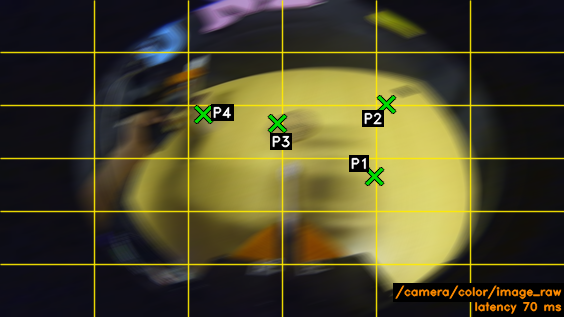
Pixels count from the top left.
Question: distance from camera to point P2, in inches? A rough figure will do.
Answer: 10 inches

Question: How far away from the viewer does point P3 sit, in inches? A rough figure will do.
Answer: 11 inches

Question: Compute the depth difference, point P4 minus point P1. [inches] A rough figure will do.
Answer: 4 inches

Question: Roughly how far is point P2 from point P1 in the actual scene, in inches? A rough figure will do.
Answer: 9 inches

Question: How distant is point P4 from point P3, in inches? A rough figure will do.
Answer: 7 inches

